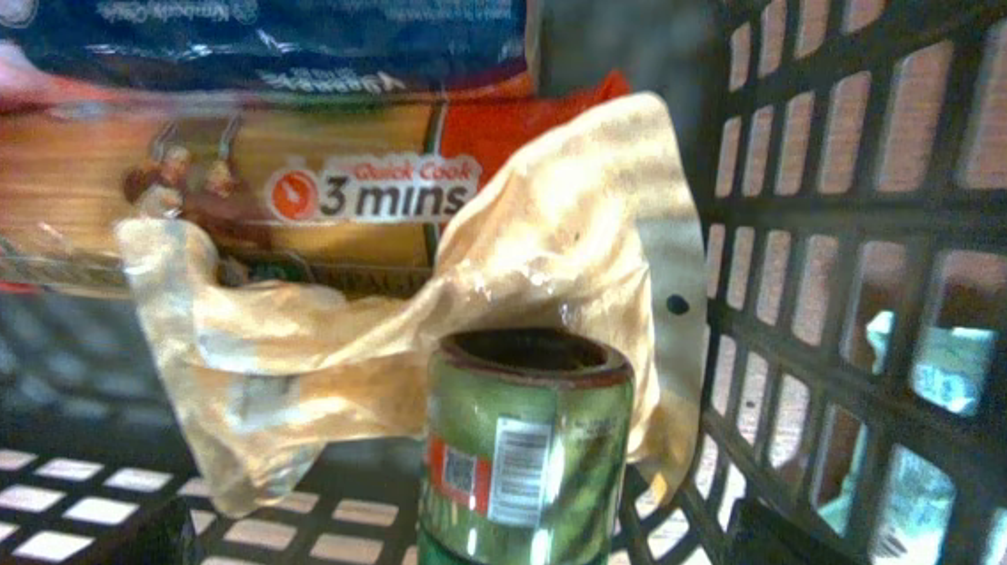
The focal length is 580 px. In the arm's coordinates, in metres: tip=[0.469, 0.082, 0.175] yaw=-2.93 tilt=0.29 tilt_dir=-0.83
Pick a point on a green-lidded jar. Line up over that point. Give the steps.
Green-lidded jar: pixel (530, 386)
Going straight down, the gripper lands at: (501, 399)
Offset right in the picture ≈ 0.008 m
Offset up in the picture ≈ 0.002 m
Picture right, in the arm's axes = (cos(yaw), sin(yaw)) = (cos(-2.93), sin(-2.93)) = (-0.978, -0.210)
Picture up, in the arm's axes = (-sin(yaw), cos(yaw)) = (0.210, -0.978)
Move = offset right · picture right + offset up · picture up = 0.008 · (-0.978, -0.210) + 0.002 · (0.210, -0.978) = (-0.007, -0.004) m
New position = tip + move = (0.469, 0.082) + (-0.007, -0.004) = (0.462, 0.078) m
Distance to move = √((-0.007)² + (-0.004)²) = 0.008 m
Lined up before the move (within 0.02 m)? 0.008 < 0.02, so yes
